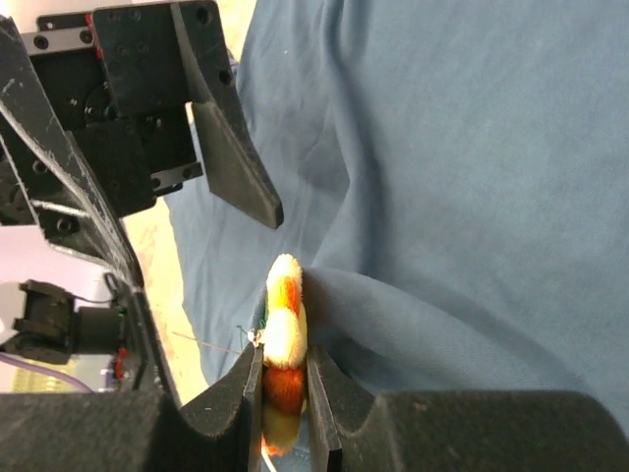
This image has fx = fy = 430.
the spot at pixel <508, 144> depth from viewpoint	16.9 centimeters
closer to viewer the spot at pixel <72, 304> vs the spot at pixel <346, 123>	the spot at pixel <346, 123>
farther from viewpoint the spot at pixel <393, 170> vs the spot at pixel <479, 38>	the spot at pixel <393, 170>
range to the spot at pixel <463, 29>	19.5 centimeters
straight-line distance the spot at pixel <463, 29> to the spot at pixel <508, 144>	6.3 centimeters
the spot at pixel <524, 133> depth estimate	16.5 centimeters
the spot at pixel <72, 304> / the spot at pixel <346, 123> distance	47.0 centimeters
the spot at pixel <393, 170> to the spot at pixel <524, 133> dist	6.6 centimeters
